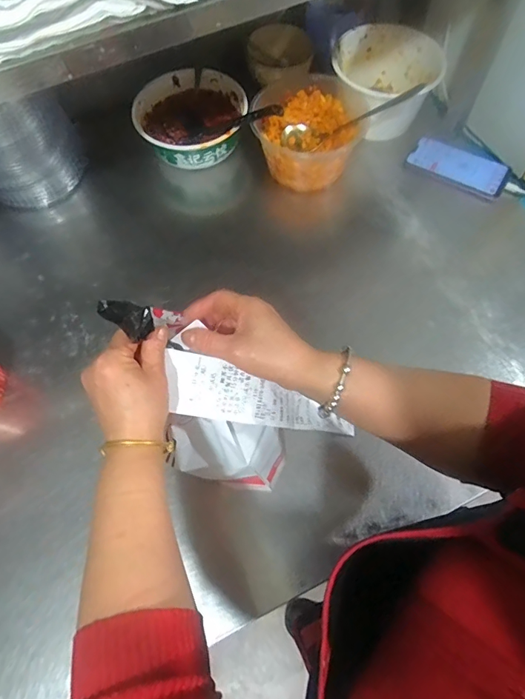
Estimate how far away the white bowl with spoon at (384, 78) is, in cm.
68.4
